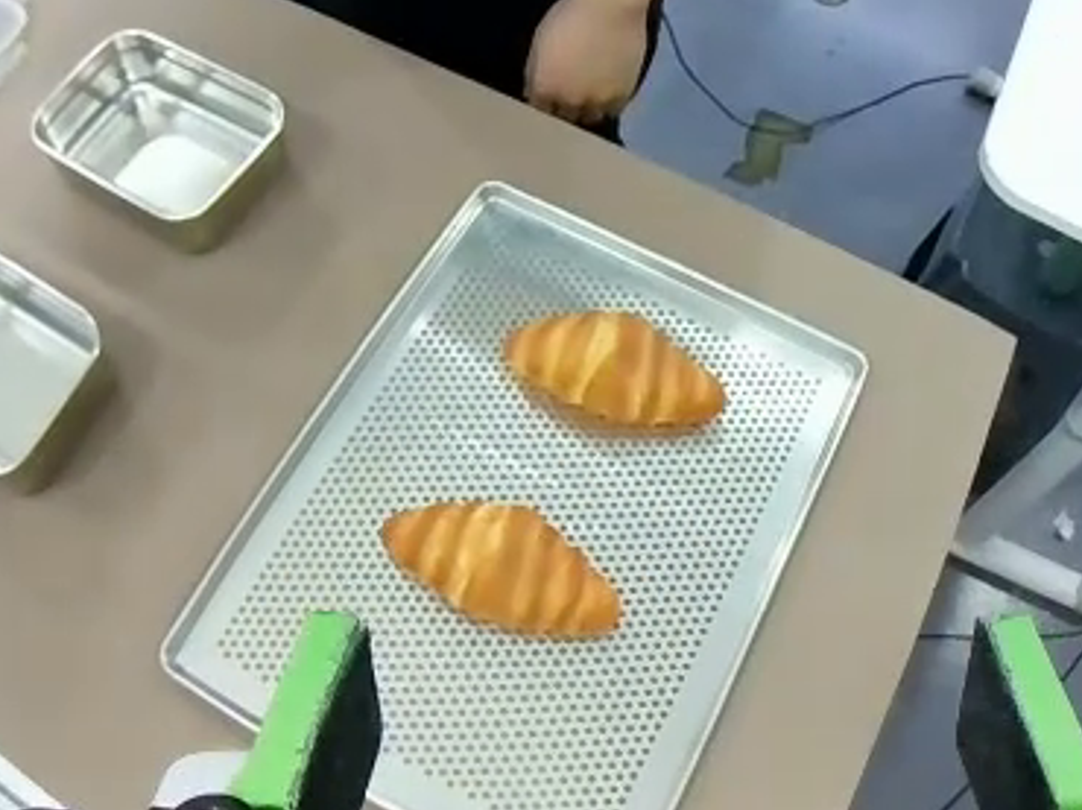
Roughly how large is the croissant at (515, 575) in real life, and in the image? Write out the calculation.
Actual span ≈ 12.3 cm
Edges: (425, 508), (594, 634)
Span in pixels = √((594 - 425)² + (634 - 508)²) = 211 px
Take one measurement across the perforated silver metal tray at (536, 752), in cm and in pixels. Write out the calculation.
Actual span ≈ 31.0 cm
Edges: (308, 426), (748, 646)
Span in pixels = √((748 - 308)² + (646 - 426)²) = 492 px
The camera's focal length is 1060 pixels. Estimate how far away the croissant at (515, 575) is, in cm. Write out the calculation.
Distance = focal length · actual span / span in pixels = 1060 · 12.3 / 211 = 61.8 cm
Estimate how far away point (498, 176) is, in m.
0.771
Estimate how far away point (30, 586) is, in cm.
57.0
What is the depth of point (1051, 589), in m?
1.584
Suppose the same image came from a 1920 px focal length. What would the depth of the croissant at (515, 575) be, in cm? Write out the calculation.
Distance = focal length · actual span / span in pixels = 1920 · 12.3 / 211 = 111.9 cm
